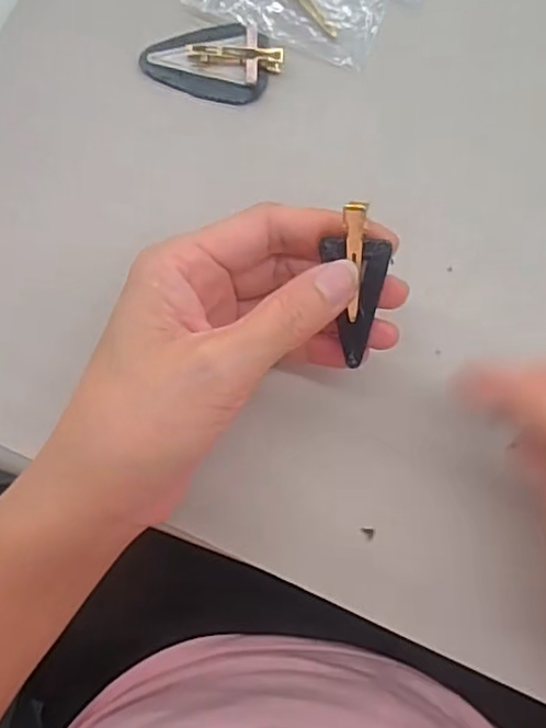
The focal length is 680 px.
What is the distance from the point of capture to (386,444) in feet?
0.928

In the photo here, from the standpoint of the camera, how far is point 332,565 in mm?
280

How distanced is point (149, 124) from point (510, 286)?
180 millimetres

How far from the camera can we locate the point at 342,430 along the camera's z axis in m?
0.286

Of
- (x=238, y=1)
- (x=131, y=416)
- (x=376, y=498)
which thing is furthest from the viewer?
(x=238, y=1)

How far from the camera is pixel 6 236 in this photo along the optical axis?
30.1cm

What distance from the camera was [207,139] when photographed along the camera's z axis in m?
0.308

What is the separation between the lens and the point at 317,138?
309 millimetres

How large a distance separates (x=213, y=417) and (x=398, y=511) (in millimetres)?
104

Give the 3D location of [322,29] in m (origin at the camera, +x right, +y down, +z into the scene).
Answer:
(0.024, -0.158, 0.313)

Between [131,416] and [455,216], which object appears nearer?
[131,416]

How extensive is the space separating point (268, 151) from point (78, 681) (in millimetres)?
358

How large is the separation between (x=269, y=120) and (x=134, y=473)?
0.592 ft

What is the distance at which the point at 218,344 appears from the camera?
0.706 feet

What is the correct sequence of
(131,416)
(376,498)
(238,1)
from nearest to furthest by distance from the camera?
(131,416), (376,498), (238,1)

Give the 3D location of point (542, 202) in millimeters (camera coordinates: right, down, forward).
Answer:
(122, -73, 302)

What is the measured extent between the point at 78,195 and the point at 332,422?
0.152 meters

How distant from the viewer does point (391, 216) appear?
302 mm

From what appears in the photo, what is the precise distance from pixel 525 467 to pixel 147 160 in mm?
207

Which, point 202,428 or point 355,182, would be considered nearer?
point 202,428

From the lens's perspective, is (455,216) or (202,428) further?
(455,216)

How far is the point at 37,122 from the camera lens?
309 millimetres

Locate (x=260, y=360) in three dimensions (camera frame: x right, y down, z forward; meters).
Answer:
(-0.004, -0.001, 0.221)
